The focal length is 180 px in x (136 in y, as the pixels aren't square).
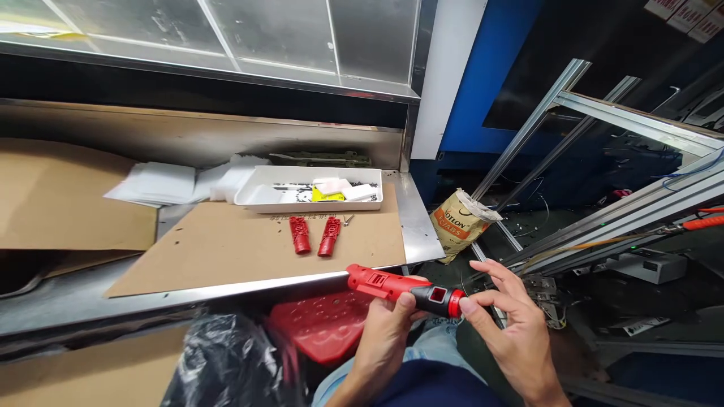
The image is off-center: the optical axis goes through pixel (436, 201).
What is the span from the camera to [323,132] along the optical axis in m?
0.632

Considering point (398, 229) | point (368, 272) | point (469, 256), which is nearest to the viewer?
point (368, 272)

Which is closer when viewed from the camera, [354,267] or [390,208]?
[354,267]

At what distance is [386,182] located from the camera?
772 mm

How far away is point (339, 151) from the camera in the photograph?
0.674 m

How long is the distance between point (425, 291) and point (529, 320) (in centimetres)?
10.1

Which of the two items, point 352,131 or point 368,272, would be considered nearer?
point 368,272

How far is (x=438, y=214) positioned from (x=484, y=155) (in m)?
0.525

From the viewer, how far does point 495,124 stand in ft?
2.800

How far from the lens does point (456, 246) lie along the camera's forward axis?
117.0 cm

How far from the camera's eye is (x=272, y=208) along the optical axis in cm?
56.8

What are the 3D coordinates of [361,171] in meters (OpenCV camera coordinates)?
(-0.282, -0.152, 0.696)

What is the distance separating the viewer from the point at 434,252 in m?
0.557

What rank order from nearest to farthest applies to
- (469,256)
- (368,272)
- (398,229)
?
(368,272)
(398,229)
(469,256)

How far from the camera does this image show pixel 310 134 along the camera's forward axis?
630 millimetres

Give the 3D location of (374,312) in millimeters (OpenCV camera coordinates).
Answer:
(-70, 165, 209)

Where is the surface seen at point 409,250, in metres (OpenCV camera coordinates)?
(-0.077, 0.190, 0.546)

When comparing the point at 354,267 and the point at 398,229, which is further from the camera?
the point at 398,229

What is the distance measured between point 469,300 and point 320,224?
20.91 inches

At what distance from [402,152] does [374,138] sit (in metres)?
0.131

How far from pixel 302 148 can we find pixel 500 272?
2.579 ft

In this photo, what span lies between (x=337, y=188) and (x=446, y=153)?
57.7 centimetres

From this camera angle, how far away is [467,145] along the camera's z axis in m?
0.863
